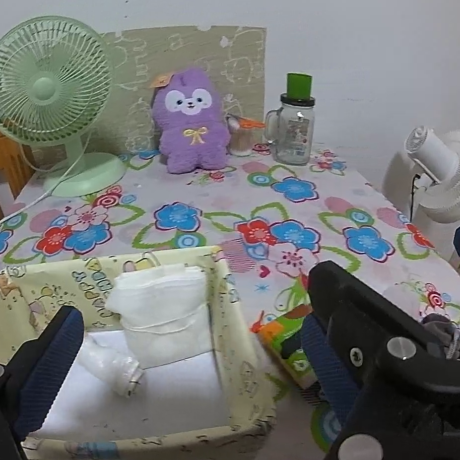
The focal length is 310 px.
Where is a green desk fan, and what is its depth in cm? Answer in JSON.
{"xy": [47, 75], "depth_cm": 37.3}
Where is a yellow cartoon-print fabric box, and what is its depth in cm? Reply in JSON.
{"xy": [26, 297], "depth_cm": 24.7}
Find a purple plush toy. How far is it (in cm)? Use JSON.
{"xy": [188, 109], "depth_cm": 55.8}
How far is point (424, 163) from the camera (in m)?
0.625
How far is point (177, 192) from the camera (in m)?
0.528
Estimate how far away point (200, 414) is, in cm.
21.5
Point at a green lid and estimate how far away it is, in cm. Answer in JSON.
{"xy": [298, 85], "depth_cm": 52.0}
